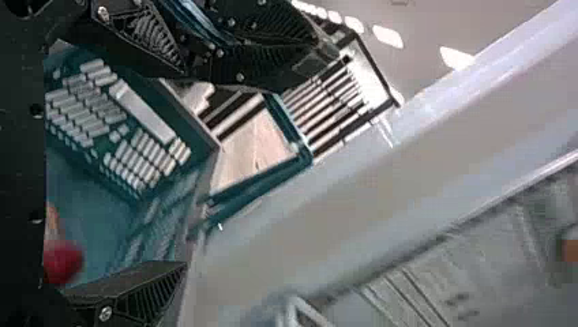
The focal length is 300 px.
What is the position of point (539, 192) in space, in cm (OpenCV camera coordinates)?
(17.7, 2.2, 21.2)

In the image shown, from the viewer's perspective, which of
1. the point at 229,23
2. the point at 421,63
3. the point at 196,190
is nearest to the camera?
the point at 229,23

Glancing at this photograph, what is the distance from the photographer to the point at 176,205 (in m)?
0.311

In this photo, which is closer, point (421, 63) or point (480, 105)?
point (480, 105)

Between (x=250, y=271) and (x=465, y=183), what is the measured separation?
169 millimetres

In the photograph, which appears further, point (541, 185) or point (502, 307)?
point (502, 307)

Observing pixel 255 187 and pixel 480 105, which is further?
pixel 255 187

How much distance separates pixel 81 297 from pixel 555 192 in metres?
0.287

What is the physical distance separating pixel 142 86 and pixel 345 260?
0.910 ft

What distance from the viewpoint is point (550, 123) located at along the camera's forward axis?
0.606 feet

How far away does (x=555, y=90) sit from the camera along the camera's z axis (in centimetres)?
17.7

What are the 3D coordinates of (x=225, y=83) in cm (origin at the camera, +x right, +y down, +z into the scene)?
(-4.3, -5.0, 18.7)

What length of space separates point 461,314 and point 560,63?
0.235m

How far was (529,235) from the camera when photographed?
235 millimetres

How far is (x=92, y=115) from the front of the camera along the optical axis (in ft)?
1.077

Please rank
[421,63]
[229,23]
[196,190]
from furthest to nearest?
[421,63], [196,190], [229,23]

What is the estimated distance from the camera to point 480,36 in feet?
7.801

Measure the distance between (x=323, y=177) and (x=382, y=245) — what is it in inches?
2.81

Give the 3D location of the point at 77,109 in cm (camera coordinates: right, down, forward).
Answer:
(-23.8, -5.8, 32.2)

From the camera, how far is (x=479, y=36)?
93.83 inches

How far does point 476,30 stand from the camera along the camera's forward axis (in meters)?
2.362

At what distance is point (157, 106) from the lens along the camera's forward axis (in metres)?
0.336

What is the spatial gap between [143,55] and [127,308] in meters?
0.109
